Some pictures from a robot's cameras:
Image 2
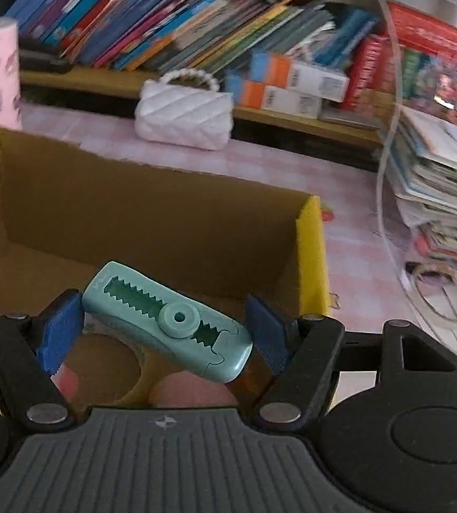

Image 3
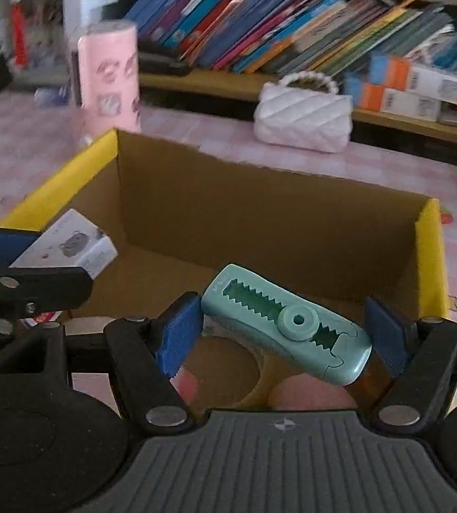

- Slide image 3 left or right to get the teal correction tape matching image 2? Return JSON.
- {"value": "left"}
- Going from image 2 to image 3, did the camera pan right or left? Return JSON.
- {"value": "left"}
